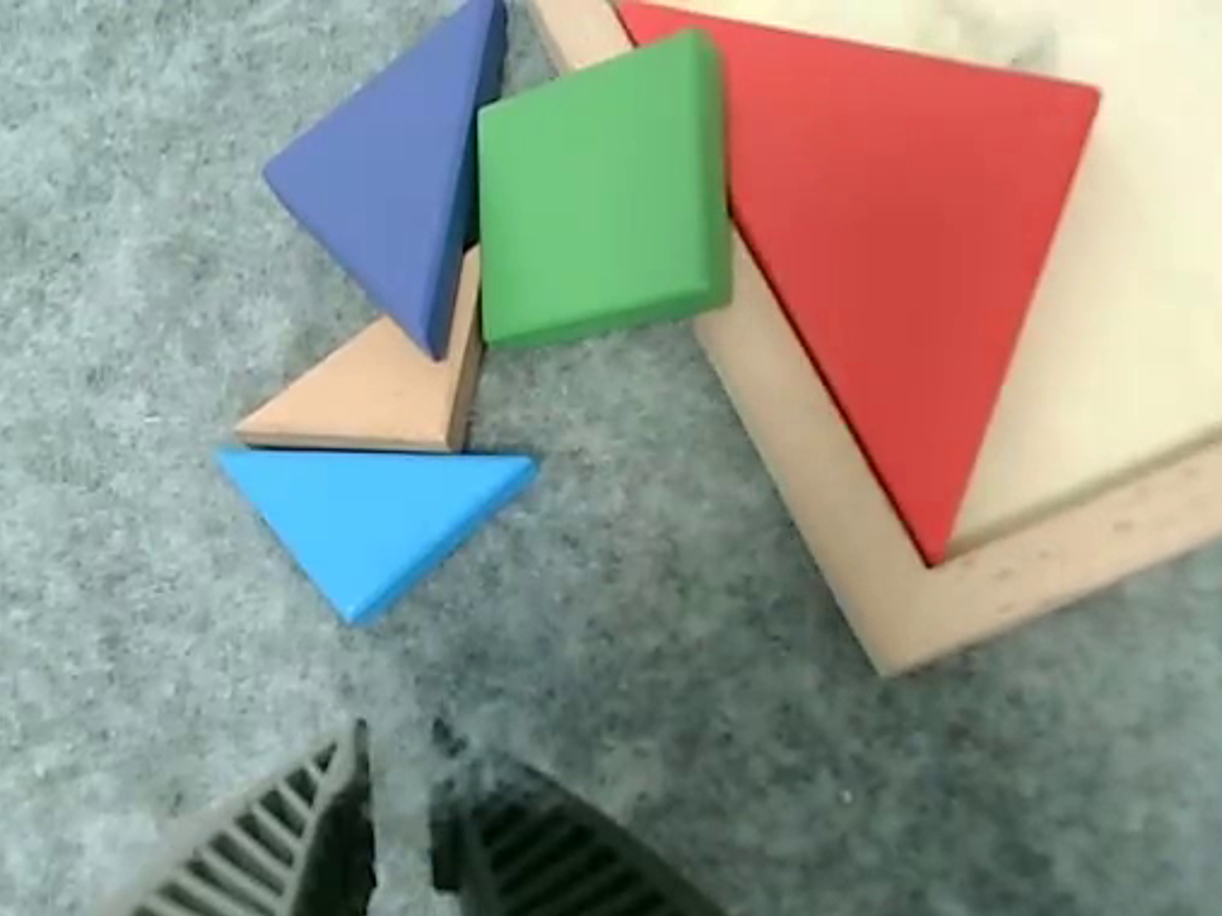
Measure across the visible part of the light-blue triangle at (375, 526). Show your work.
Physical size ≈ 2.4 cm
Endpoints: (374, 616), (377, 449)
Size in the image = sqrt((377 - 374)^2 + (616 - 449)^2) = 167 px
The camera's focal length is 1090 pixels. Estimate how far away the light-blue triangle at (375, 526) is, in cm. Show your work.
Depth = focal length * physical size / size in the image = 1090 * 2.4 / 167 = 15.7 cm
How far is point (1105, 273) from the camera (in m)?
0.15
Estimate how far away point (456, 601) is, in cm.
16.0
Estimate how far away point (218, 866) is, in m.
0.10
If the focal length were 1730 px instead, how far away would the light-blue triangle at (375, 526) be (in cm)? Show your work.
Depth = focal length * physical size / size in the image = 1730 * 2.4 / 167 = 24.9 cm
